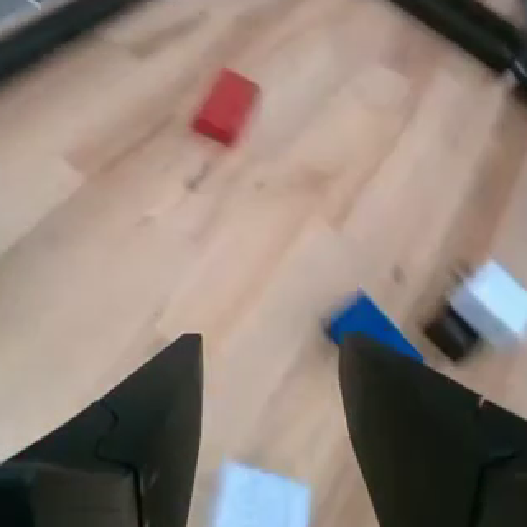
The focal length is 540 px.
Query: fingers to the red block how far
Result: 31.8 cm.
